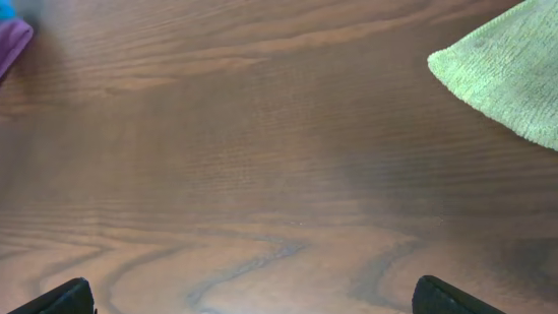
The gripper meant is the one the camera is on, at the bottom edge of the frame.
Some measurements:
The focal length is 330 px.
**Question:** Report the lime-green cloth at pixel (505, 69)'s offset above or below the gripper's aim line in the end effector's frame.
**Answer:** Up 4.8 cm.

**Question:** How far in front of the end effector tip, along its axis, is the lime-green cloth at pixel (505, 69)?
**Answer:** 16.3 cm.

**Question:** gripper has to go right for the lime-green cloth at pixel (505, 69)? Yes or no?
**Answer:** Yes.

